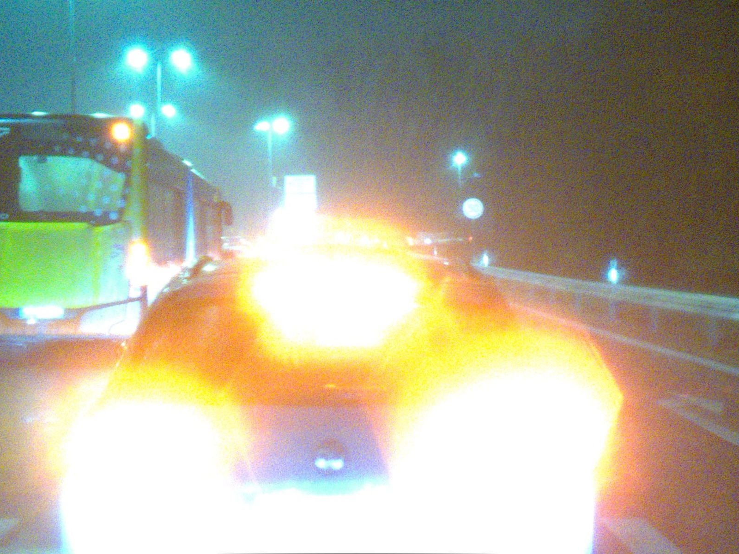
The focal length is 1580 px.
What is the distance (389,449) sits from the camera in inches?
183

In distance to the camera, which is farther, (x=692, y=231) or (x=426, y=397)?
(x=692, y=231)

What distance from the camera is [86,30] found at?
45.1 m

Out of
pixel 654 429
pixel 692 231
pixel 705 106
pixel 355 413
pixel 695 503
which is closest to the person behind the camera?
pixel 355 413

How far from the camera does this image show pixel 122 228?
1860 cm

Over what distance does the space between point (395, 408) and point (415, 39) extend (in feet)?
3.58

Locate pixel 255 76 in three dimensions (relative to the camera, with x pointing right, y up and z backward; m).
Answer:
(-0.35, 0.61, -4.85)

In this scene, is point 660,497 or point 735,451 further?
point 735,451

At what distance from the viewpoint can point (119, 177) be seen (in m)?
18.6

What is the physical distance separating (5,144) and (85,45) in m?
27.1

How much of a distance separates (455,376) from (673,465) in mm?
6164

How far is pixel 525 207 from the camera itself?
60713 mm

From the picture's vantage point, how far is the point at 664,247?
1840 inches

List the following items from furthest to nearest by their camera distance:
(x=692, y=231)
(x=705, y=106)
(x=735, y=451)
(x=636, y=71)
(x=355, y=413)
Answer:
1. (x=636, y=71)
2. (x=692, y=231)
3. (x=705, y=106)
4. (x=735, y=451)
5. (x=355, y=413)

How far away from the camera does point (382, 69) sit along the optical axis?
4730mm

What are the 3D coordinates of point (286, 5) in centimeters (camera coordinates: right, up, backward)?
(-25, 80, -472)

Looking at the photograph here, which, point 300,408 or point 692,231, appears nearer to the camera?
point 300,408

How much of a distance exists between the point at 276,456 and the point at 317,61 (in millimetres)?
1161

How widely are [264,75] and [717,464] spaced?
7.38 meters

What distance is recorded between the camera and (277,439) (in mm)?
4666

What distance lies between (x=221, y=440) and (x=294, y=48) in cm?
117

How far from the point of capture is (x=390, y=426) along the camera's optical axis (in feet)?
15.4

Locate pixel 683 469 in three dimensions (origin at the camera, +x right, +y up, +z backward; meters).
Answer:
(2.21, -1.35, -11.19)
